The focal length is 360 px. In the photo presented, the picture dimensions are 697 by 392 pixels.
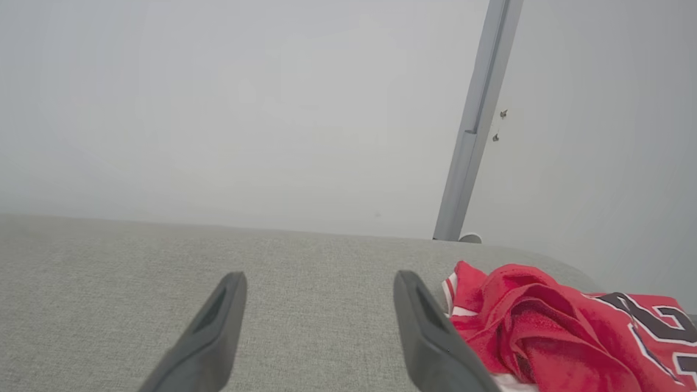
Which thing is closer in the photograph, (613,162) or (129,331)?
(129,331)

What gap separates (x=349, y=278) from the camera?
0.356m

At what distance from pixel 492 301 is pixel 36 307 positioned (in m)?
0.353

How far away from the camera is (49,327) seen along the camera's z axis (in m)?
0.245

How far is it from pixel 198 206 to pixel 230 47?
10.25 inches

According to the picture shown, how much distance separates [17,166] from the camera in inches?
21.30

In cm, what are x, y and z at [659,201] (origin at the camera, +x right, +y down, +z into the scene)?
(60.9, 1.2, 75.7)

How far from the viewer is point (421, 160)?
60.8cm

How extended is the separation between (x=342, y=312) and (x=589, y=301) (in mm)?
179

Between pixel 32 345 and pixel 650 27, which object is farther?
pixel 650 27

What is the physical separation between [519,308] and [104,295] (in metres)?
0.320

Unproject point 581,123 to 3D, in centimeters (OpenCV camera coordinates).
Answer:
(40.8, -12.7, 68.2)

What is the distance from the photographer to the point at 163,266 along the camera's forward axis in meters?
0.334

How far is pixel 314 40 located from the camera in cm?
51.9

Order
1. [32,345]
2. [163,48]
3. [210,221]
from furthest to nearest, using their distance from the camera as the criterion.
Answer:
[210,221]
[163,48]
[32,345]

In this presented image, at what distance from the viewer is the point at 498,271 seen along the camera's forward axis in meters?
0.272

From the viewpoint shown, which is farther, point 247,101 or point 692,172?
point 692,172

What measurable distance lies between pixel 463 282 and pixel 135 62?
517 millimetres

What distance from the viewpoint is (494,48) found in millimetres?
619

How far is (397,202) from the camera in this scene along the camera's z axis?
634 millimetres

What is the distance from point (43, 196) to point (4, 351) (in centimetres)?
45.6

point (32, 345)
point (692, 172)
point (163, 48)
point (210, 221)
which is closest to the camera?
point (32, 345)

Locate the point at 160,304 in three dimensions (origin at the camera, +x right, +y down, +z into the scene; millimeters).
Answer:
(-156, 91, 284)
